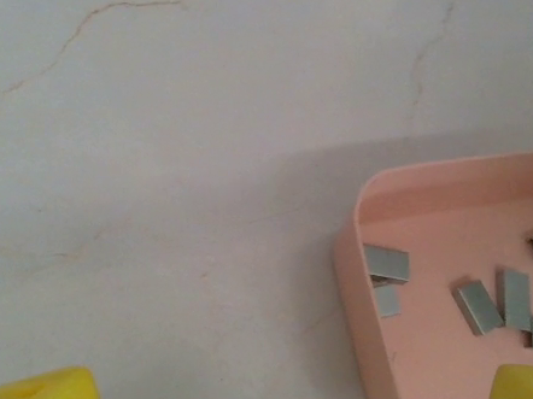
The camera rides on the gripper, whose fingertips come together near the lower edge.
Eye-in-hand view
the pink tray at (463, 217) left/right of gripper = Right.
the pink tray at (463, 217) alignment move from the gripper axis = 7.8 cm to the right; 2.3 cm down.
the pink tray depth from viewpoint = 21.6 cm.
